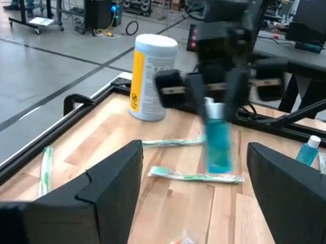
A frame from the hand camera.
Approach-axis distance from fingertips to the bottle at [218, 146], please. Answer in a sentence. Depth-wise, along the approach, the bottle at [218, 146] lies in front of the fingers by 18.3 centimeters.
Should the hand be moved left or right to match up with the bottle at [218, 146]? Answer in a sentence. The side of the gripper that the bottle at [218, 146] is on is the right.
